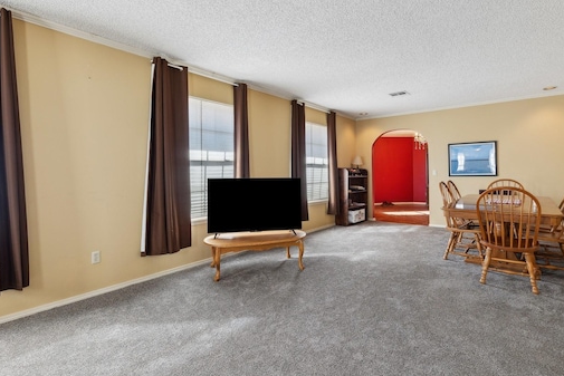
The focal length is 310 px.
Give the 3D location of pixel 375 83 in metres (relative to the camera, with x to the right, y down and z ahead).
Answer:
(1.42, -1.58, 4.55)

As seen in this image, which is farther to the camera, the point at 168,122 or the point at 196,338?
the point at 168,122

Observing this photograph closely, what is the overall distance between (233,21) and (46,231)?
2.48 meters

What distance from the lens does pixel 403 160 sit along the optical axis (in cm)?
1048

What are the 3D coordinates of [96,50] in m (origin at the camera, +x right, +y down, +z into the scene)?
(-1.82, -1.36, 3.13)

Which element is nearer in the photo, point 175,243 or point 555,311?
point 555,311

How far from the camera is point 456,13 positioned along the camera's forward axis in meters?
2.51

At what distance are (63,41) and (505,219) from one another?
4477 millimetres

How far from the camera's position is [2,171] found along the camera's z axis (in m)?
2.56

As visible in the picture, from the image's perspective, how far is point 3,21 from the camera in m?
2.52

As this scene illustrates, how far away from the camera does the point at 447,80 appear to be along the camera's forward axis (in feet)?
14.4

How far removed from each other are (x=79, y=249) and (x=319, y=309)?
231 cm

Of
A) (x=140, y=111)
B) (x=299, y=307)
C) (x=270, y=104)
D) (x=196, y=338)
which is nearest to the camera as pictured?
(x=196, y=338)

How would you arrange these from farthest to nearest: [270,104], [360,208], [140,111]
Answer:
[360,208]
[270,104]
[140,111]

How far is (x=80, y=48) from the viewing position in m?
3.03

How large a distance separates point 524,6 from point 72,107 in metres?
4.02

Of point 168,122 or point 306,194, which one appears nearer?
point 168,122

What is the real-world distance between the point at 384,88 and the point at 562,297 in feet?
11.4

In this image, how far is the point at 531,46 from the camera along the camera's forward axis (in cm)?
315

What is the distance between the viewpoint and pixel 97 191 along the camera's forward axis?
10.5ft

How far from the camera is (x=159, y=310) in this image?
2780mm

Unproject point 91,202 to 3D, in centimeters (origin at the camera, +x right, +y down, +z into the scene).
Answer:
(-185, 14, 314)

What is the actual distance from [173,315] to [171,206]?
51.4 inches
